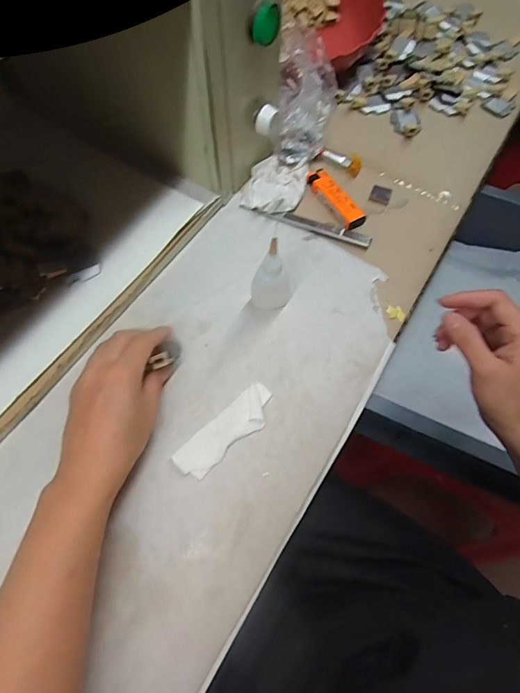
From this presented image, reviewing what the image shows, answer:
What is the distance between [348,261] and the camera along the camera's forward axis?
0.398 metres

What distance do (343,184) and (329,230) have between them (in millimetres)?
81

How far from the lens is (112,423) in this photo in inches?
10.61

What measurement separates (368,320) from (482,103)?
1.187ft

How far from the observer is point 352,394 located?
34.0 centimetres

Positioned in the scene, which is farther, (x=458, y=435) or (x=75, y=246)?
(x=458, y=435)

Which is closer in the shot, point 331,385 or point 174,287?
point 331,385

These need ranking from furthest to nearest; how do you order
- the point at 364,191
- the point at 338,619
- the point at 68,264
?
the point at 364,191
the point at 68,264
the point at 338,619

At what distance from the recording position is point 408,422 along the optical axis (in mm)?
461

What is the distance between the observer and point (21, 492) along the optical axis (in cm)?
31.0

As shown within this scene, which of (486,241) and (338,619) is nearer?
(338,619)

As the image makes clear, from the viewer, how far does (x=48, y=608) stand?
0.709 feet

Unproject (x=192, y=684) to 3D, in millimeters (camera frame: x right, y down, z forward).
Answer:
(-43, 215, 255)

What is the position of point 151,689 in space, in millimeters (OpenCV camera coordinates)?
(-69, 216, 252)

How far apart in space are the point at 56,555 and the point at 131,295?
0.709ft

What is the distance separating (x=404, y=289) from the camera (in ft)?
1.257

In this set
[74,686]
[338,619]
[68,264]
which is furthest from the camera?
[68,264]

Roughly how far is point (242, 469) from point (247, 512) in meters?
0.031

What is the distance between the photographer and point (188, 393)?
0.340 m

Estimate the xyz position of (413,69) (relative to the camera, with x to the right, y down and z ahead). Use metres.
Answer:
(0.194, -0.351, 0.506)

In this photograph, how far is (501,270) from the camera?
66.0cm

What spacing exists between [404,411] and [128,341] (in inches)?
12.73

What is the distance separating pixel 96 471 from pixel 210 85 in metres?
0.299
